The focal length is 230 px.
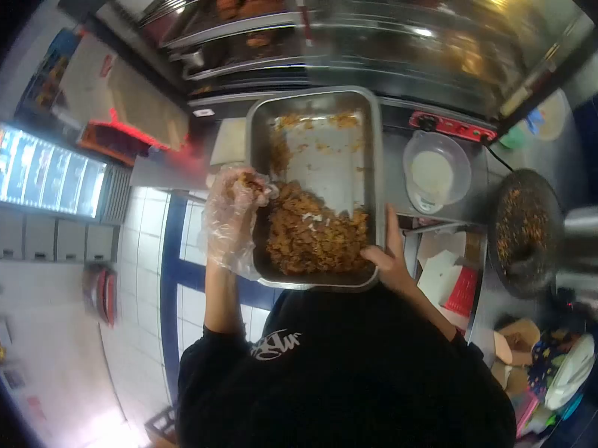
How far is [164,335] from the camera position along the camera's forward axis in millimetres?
1574

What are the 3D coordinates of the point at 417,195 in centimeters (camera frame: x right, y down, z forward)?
(27.8, -6.9, 49.1)

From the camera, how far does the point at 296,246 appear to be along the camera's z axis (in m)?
0.39

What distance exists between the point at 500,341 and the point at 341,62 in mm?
807

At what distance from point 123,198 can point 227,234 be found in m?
2.02

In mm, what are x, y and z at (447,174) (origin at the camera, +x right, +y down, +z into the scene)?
(344, -117, 449)

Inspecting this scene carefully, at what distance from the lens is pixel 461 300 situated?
68.2 cm

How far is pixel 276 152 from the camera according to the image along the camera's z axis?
15.64 inches

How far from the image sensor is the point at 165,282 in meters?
1.60

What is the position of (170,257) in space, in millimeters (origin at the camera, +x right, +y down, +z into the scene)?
(-997, 257, 1571)

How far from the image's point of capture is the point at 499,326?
0.41m

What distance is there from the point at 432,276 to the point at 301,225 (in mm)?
735

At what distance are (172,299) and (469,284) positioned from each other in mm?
1923

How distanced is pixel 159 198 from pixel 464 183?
1.91m

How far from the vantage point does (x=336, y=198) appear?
1.250 ft

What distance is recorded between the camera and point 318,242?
1.255 feet

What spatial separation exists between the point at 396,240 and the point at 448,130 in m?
0.38

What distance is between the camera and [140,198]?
1.61 m
